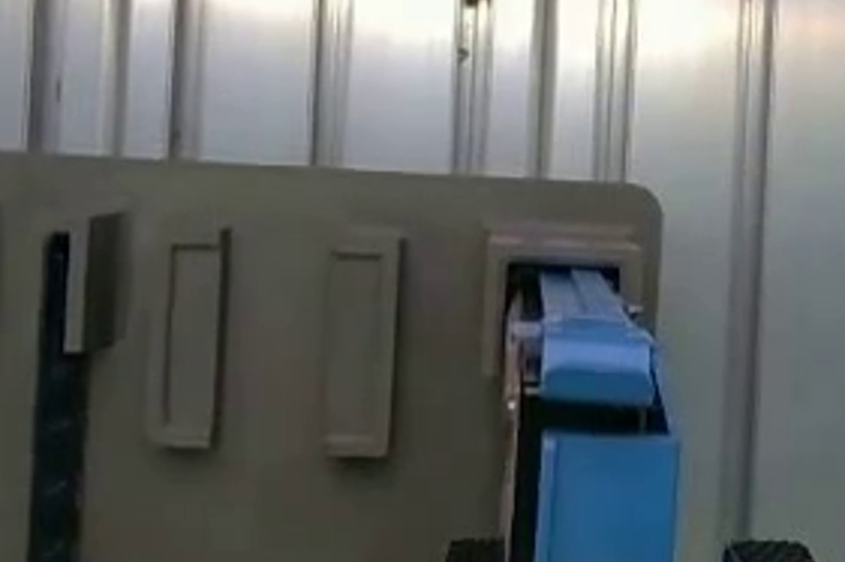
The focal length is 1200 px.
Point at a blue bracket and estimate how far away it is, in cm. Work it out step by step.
Position in the image: (611, 485)
Endpoints: (542, 441), (677, 444)
Size in pixels = √((677 − 542)² + (444 − 441)²) = 135 px
True size ≈ 2.0 cm
Depth = focal length × true size ÷ size in pixels = 1200 × 2.0 ÷ 135 = 17.8 cm
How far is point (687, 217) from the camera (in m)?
0.338
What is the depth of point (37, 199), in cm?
32.5
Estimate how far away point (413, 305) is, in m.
0.324
